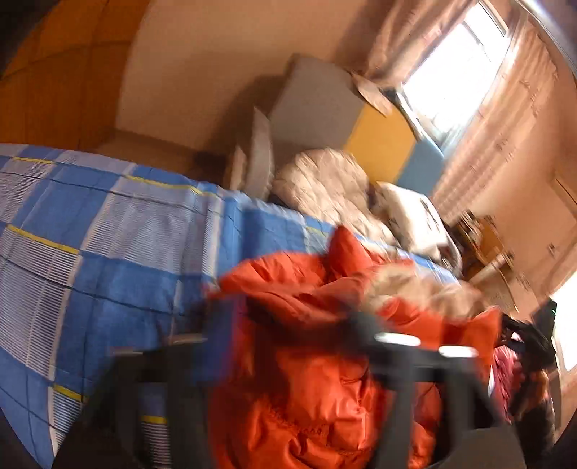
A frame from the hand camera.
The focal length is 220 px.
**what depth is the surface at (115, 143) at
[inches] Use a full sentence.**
Along the camera's viewing axis, the surface at (115, 143) is 38.8 inches out.

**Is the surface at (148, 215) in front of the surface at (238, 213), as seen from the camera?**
Yes

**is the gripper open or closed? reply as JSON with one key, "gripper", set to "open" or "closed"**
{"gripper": "open"}

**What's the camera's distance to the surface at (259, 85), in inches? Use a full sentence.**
The photo places the surface at (259, 85) at a depth of 37.3 inches.

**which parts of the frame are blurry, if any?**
gripper and nearby foreground at the bottom

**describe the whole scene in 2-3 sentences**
A tilted, wide-angle view of a bedroom, with the dark gripper blurred along the bottom edge. A shiny puffy garment lies on a bed, with a pale quilted bundle and a white pillow-like item further back. Behind the bed are a plain wall and a bright window with curtains.

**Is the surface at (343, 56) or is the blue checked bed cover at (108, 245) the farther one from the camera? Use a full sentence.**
Between the surface at (343, 56) and the blue checked bed cover at (108, 245), the greater distance from the camera belongs to the surface at (343, 56).

